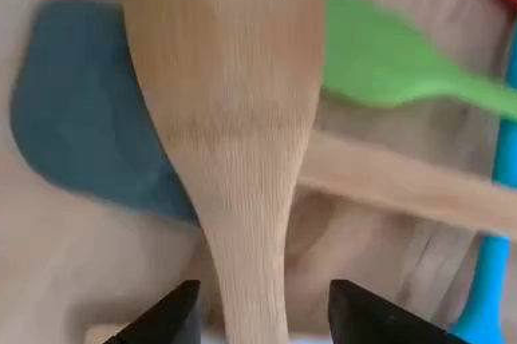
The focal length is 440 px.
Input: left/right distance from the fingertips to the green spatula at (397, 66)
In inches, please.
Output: 1.9 inches right
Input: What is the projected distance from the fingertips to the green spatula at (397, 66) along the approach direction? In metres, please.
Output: about 0.069 metres
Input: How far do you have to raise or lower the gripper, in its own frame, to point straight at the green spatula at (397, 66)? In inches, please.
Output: 2.1 inches up
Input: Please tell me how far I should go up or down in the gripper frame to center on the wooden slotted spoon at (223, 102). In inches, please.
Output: 1.7 inches up
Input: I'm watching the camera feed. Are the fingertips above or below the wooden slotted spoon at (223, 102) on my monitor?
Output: below
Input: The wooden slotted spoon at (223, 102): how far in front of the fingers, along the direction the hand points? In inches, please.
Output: about 1.3 inches
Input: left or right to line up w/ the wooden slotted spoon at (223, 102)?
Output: left
